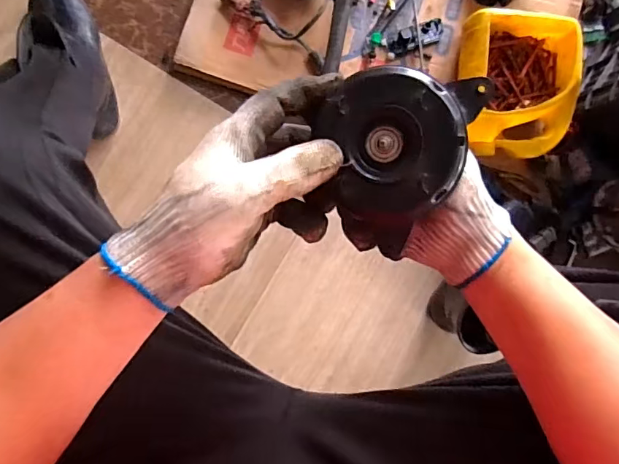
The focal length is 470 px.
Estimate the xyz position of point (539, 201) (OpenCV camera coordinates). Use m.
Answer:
(0.396, -0.054, 0.788)

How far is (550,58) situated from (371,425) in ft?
2.21

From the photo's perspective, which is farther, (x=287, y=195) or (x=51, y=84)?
(x=51, y=84)

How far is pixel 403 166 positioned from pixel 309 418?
0.816ft

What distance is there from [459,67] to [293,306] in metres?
0.47

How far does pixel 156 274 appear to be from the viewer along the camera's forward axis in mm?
263

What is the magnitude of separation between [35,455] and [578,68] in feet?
2.61

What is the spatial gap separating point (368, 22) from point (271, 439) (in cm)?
65.0

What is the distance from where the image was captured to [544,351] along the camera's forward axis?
30.3 cm

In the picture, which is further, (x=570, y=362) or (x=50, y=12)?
(x=50, y=12)

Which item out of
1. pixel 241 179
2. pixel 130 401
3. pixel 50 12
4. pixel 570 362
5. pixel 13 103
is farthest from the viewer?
pixel 50 12

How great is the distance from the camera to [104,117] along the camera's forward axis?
671 mm

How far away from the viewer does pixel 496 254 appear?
32.2cm

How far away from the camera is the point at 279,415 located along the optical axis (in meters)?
0.41

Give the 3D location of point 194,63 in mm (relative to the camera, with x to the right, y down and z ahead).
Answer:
(-183, -272, 730)

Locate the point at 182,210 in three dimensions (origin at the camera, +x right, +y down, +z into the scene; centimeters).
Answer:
(-6.7, -1.2, 25.1)

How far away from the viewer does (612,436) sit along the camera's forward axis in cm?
27.8

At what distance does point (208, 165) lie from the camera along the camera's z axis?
262 millimetres

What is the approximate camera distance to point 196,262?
0.853ft

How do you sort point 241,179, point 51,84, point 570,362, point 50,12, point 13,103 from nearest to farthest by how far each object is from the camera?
point 241,179, point 570,362, point 13,103, point 51,84, point 50,12

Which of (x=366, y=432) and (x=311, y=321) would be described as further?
(x=311, y=321)

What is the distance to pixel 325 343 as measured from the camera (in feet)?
2.55

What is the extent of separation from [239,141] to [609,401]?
0.27 metres
